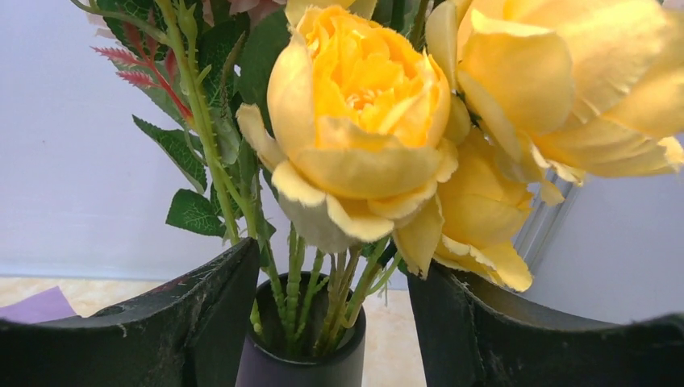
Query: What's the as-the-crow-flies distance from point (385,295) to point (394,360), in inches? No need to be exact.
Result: I get 4 inches.
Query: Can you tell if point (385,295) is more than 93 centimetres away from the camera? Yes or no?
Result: No.
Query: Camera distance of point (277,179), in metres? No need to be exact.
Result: 0.08 metres, roughly.
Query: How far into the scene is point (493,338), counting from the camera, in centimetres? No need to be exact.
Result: Roughly 7 centimetres from the viewpoint.
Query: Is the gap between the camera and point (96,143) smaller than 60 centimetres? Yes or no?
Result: Yes.
